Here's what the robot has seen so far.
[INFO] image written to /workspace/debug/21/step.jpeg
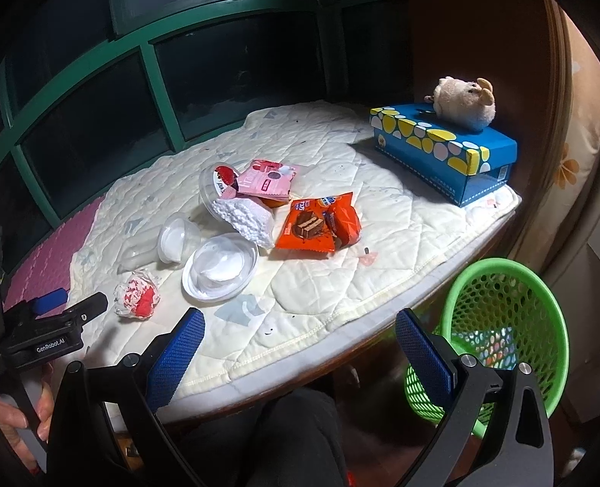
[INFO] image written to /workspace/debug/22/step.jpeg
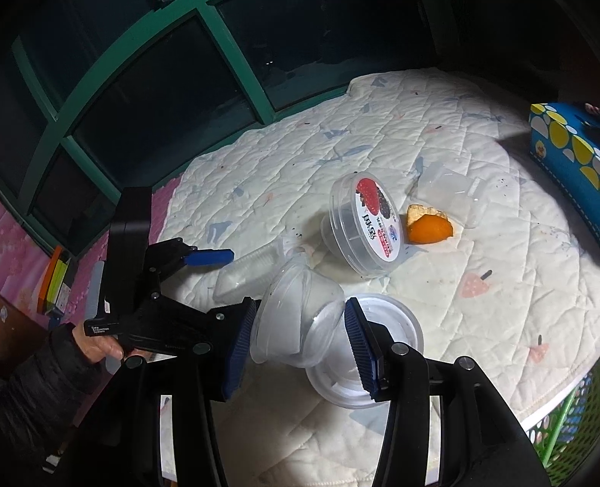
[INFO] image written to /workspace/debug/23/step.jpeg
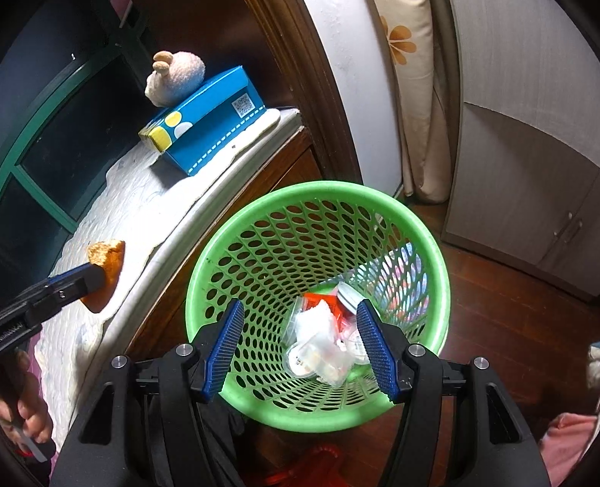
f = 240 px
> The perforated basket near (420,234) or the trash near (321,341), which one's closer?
the perforated basket
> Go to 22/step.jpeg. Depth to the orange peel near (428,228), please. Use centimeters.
about 19.6 centimetres
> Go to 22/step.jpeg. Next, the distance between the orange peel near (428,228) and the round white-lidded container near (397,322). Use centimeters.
about 9.2 centimetres
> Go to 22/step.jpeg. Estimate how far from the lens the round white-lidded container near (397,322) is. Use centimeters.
about 16.8 centimetres
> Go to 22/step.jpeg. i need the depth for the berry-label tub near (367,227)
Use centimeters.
about 17.0 centimetres
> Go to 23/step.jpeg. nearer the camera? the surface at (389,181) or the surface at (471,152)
the surface at (471,152)
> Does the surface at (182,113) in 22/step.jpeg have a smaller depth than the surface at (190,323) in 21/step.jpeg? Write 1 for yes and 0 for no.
0
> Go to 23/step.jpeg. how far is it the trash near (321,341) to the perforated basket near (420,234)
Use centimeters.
about 22.5 centimetres
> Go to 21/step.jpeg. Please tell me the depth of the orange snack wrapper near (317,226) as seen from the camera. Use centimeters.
about 27.2 centimetres
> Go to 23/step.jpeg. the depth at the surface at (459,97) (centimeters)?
about 45.1 centimetres
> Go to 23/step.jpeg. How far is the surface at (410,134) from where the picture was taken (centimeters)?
about 56.7 centimetres
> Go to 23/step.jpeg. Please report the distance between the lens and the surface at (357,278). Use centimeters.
about 39.8 centimetres
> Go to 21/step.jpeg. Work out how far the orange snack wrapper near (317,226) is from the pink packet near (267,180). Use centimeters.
about 8.2 centimetres
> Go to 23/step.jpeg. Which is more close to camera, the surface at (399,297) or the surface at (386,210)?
the surface at (386,210)
